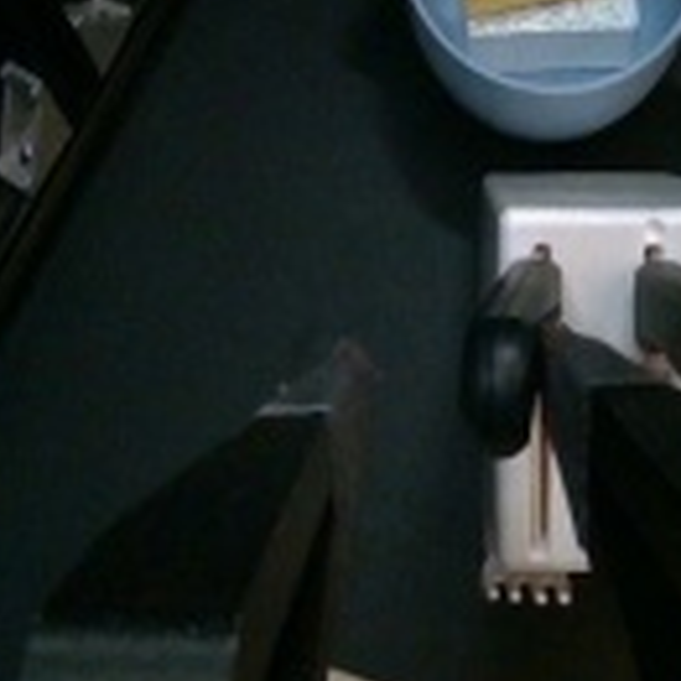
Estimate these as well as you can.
From the camera's point of view, is the spot at pixel (642, 257) or the spot at pixel (158, 194) farther away?
the spot at pixel (158, 194)
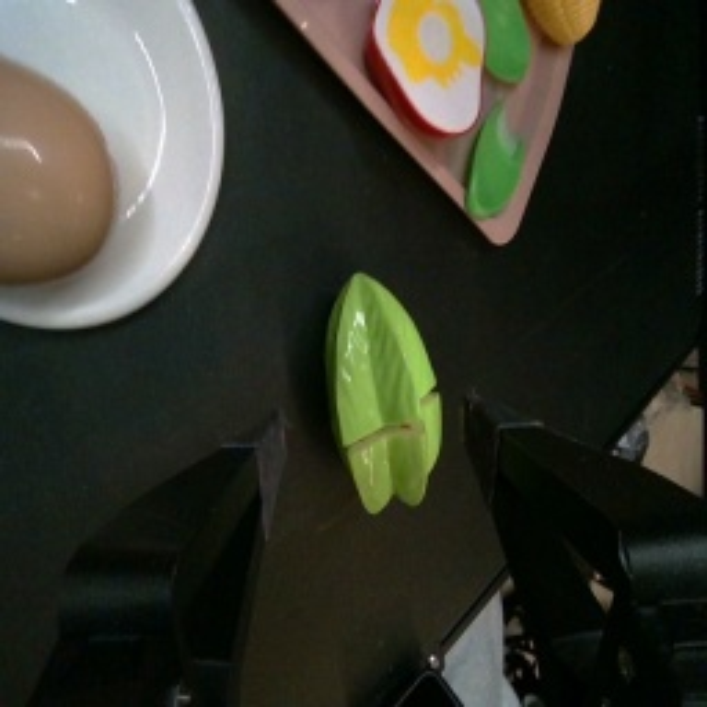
From the camera's point of view, is the spot at pixel (434, 294) or the white plate near (167, 211) farther away?
the spot at pixel (434, 294)
